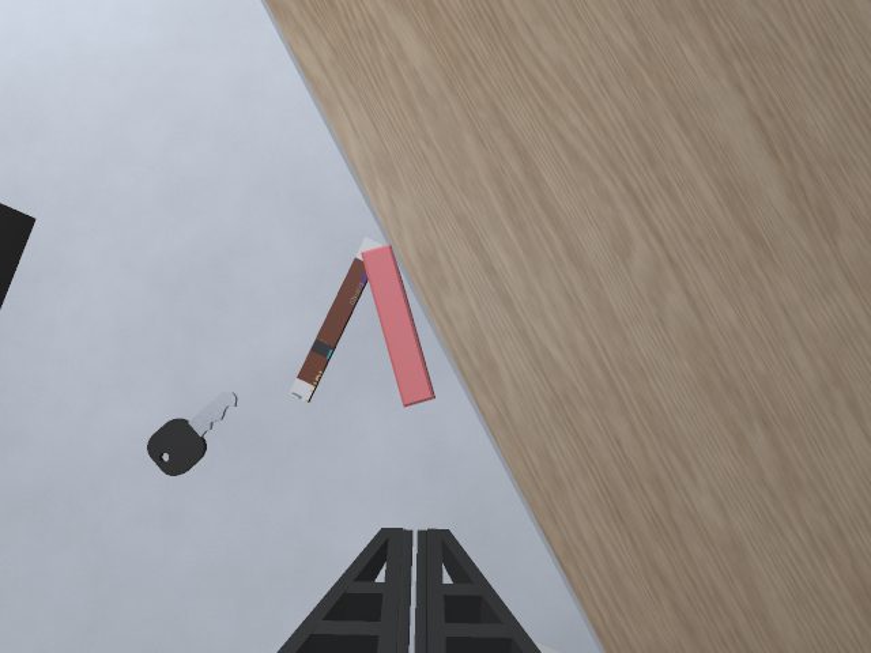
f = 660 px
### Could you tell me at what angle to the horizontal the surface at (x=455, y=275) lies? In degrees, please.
0

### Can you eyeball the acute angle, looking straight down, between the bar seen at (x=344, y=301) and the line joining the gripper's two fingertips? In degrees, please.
67

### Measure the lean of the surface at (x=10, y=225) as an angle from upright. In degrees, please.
0

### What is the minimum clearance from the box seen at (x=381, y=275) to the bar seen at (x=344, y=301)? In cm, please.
0.6

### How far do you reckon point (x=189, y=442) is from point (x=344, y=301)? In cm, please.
8.5

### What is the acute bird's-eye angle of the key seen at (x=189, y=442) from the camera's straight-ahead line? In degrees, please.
51

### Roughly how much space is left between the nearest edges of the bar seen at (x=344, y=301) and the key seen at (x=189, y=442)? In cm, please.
2.2

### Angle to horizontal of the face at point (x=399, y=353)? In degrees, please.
1

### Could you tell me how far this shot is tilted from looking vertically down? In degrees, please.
6

